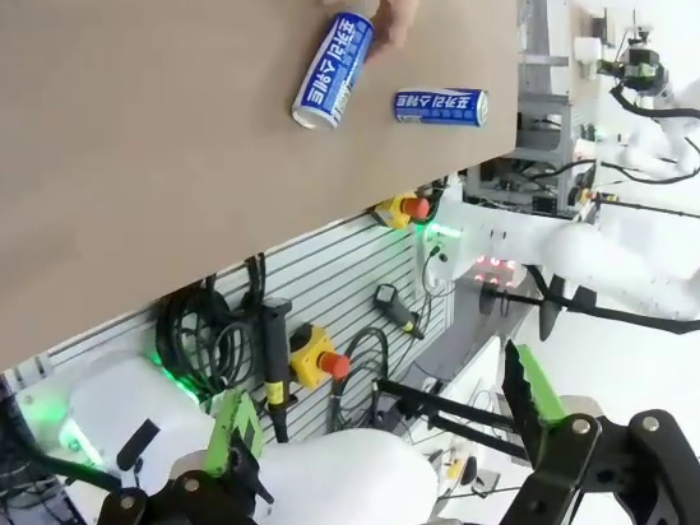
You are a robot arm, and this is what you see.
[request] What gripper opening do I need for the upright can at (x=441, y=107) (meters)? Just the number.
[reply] 0.048
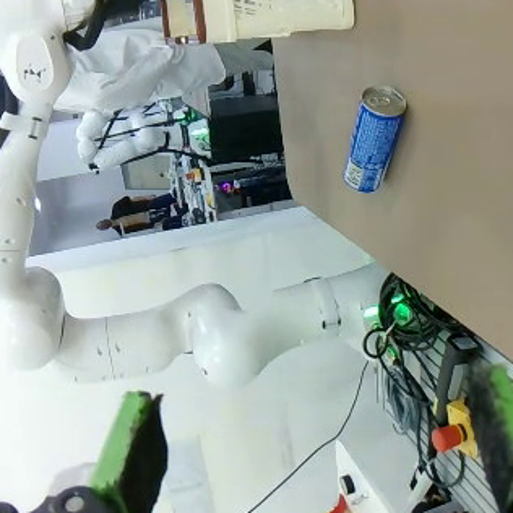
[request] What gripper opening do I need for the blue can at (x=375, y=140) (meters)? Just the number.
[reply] 0.051
